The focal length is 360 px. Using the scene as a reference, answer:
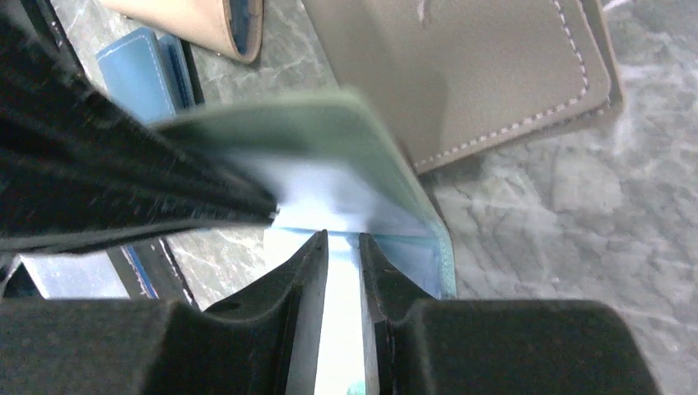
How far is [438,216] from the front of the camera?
0.134m

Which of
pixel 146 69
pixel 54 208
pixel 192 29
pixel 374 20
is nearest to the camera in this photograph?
pixel 54 208

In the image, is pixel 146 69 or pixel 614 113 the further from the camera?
pixel 146 69

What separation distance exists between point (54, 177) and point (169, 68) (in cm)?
12.0

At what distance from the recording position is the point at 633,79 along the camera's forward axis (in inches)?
3.63

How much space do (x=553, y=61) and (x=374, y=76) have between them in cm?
5.2

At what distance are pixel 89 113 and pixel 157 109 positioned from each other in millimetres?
99

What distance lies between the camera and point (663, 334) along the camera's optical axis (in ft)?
0.354

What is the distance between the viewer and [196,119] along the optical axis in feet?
0.385

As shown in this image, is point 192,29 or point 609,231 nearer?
point 609,231

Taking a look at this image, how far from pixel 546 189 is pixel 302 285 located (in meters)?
0.081

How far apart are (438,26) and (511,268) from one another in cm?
8.6

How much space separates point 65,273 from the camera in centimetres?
47.8

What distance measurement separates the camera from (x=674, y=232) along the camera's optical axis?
0.098 m

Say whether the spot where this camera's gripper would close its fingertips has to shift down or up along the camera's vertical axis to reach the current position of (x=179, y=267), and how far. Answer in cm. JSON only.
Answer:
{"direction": "down", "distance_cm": 3.8}

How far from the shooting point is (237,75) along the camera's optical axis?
0.564ft

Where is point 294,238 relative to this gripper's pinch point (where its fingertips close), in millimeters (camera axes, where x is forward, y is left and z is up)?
(38, 26, -4)

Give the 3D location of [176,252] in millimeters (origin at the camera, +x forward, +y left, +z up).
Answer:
(275, 138, -44)

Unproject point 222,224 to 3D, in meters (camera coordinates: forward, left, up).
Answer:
(0.134, 0.050, -0.011)

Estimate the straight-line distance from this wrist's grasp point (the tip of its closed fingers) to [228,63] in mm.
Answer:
103

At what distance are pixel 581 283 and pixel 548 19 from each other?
8.5cm

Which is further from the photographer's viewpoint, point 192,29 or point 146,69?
point 146,69

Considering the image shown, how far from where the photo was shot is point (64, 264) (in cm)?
46.6

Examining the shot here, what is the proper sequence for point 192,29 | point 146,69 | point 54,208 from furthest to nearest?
1. point 146,69
2. point 192,29
3. point 54,208

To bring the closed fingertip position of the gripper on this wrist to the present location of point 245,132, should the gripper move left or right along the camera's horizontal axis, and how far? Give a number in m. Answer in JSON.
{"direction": "left", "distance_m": 0.030}

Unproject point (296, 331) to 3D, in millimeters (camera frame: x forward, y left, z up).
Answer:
(76, 13, -29)

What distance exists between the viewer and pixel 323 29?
0.398 feet
